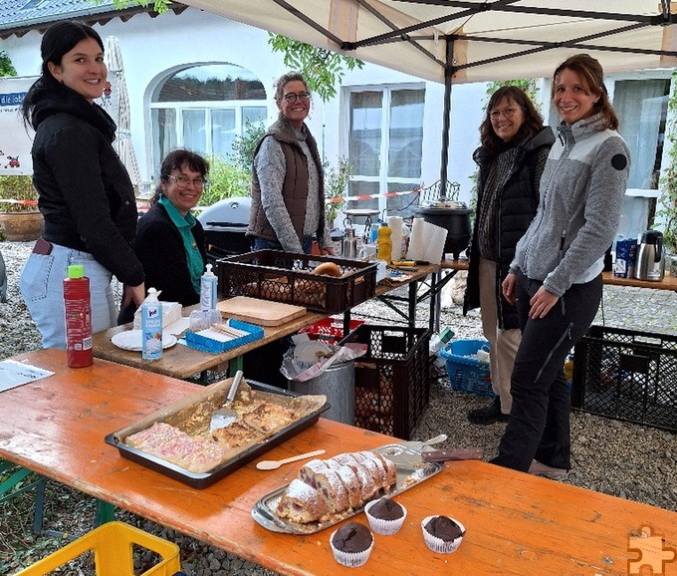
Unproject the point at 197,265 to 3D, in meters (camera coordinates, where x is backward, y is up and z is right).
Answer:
(-3.35, 0.12, -0.78)

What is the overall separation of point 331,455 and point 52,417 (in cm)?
84

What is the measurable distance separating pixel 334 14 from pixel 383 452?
10.7 feet

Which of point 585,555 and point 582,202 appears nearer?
point 585,555

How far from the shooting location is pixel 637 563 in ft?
3.97

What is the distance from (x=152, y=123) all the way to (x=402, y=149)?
554 centimetres

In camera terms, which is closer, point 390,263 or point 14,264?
point 390,263

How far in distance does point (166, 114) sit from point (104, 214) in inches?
410

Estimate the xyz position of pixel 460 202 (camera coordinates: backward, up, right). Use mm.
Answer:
(-4770, 670, 959)

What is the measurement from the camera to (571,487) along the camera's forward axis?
1.49 metres

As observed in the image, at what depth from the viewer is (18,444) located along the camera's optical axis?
1604 millimetres

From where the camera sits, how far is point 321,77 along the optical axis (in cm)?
785

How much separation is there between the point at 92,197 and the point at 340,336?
241cm

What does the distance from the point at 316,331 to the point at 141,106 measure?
29.5ft

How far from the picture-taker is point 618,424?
161 inches

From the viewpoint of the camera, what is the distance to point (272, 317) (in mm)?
2785

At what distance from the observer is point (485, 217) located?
3730mm

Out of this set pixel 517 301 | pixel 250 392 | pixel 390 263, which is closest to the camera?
pixel 250 392

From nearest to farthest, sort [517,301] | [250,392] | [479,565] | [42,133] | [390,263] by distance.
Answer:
1. [479,565]
2. [250,392]
3. [42,133]
4. [517,301]
5. [390,263]

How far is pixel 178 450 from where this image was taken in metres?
1.53

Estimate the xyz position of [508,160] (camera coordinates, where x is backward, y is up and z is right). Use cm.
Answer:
(-354, 74, 99)

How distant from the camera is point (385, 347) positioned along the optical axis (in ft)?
13.2

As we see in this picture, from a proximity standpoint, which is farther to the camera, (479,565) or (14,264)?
(14,264)
